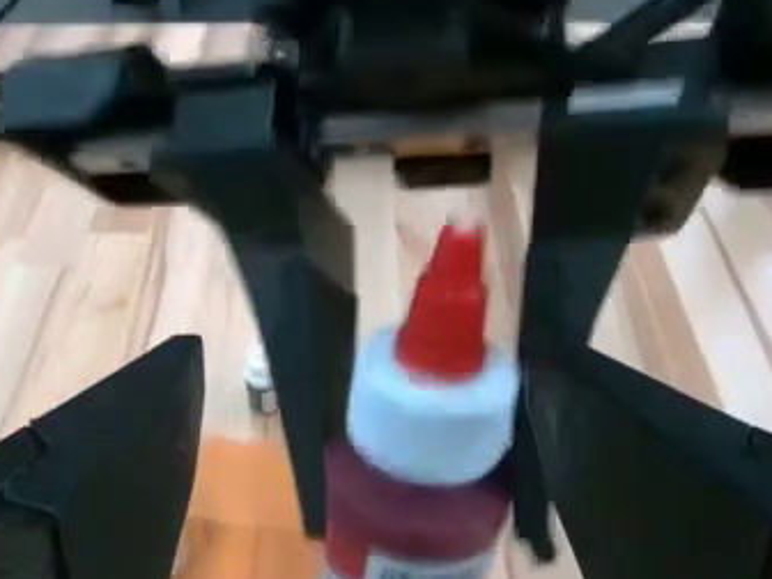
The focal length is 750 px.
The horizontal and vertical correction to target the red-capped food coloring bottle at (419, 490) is 8 mm to the right and 22 mm down.
